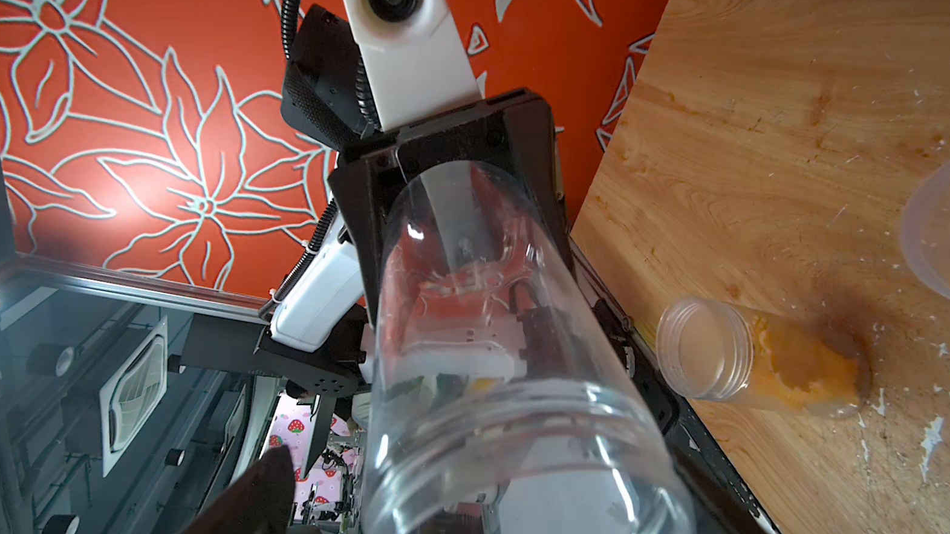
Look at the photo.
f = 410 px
1. How far to go forward till I'm level with the emptied jar @ [736, 354] (inches)? Just the number.
5.3
2. Please say whether the emptied jar @ [736, 354] lies to the right of the robot's hand.
yes
